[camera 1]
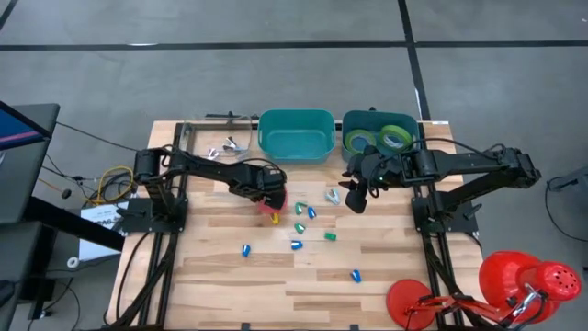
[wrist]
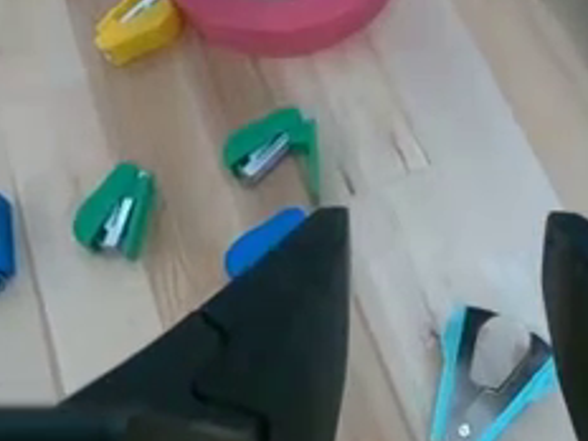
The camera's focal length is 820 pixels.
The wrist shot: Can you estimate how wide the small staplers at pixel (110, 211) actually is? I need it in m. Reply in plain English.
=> That'd be about 0.028 metres.
